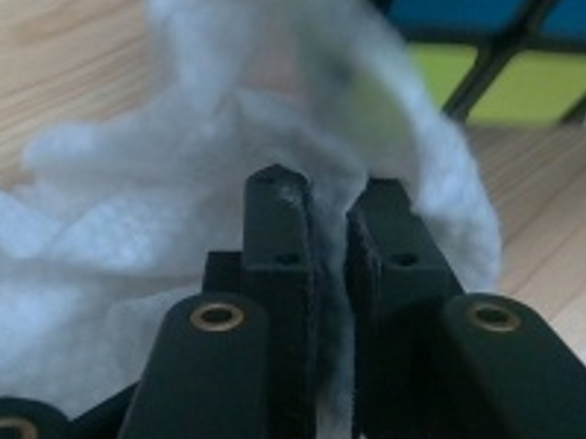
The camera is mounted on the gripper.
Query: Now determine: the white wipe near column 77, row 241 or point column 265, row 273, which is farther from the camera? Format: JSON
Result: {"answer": "white wipe near column 77, row 241"}
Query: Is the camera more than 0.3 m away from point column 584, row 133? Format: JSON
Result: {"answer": false}
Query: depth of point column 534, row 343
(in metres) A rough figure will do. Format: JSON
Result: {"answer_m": 0.07}
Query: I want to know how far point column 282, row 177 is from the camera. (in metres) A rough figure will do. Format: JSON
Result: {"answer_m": 0.10}
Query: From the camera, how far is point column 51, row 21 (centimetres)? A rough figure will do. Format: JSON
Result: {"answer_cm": 14}
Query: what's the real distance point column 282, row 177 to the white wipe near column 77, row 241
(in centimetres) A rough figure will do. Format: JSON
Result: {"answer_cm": 3}
